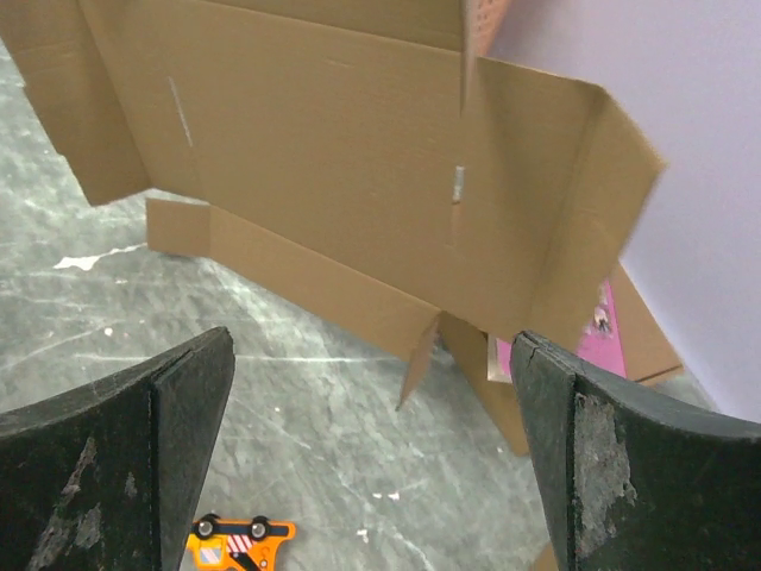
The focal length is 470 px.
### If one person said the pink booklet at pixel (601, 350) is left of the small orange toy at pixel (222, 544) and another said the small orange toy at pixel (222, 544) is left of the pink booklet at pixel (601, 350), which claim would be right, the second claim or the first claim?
the second claim

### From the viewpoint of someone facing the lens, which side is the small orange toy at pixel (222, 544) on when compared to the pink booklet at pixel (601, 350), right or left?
right

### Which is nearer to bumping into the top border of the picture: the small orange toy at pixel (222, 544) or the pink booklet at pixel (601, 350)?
the pink booklet

